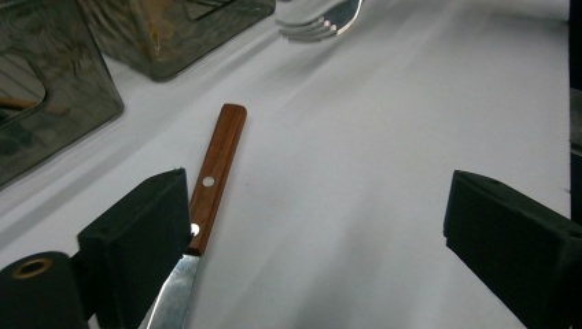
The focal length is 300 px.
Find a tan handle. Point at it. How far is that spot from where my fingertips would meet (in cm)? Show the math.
Where the fingertips would meet: pixel (316, 184), depth ≈ 11.4 cm
Tan handle: pixel (213, 176), depth ≈ 15.8 cm
Forward = object depth − fingertip depth = 15.8 − 11.4 = 4.4 cm
Right of the fingertips ≈ -5.1 cm
Down from the fingertips ≈ -0.1 cm
Distance = √(forward² + right² + down²) = √(4.4² + (-5.1)² + (-0.1)²) = 6.7 cm
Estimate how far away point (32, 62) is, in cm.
13.8
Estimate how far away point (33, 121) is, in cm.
15.0
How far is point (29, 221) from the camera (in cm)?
14.4
